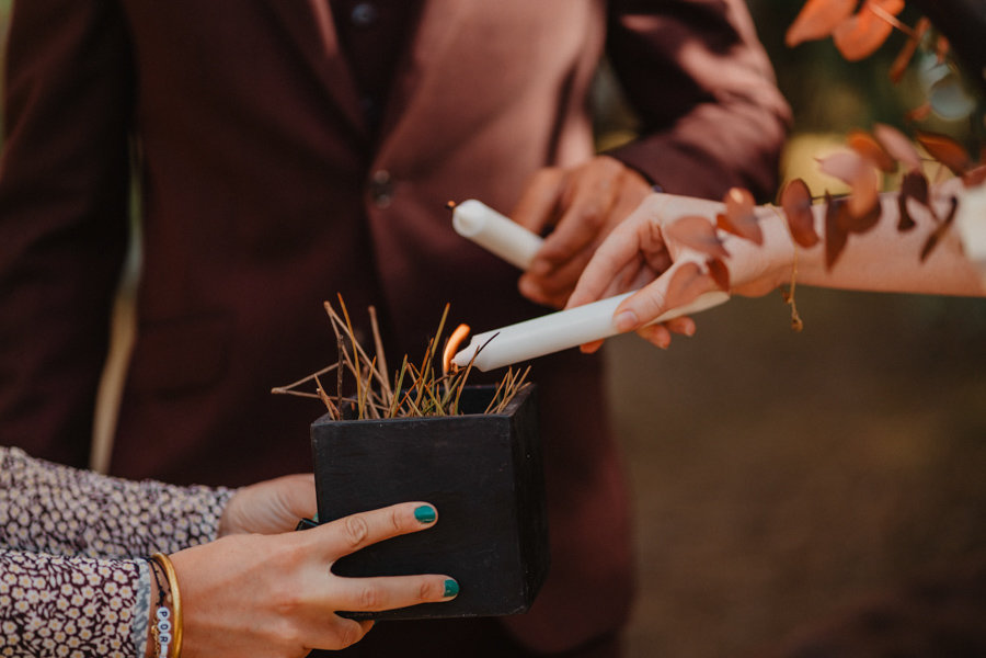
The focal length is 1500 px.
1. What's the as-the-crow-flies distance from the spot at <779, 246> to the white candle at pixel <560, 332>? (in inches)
6
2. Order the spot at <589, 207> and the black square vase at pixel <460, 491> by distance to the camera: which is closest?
black square vase at pixel <460, 491>
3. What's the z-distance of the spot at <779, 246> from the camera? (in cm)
95
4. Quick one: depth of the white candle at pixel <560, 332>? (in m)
0.90
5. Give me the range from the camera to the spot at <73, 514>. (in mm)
1018
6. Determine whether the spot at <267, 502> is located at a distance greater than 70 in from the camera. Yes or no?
no
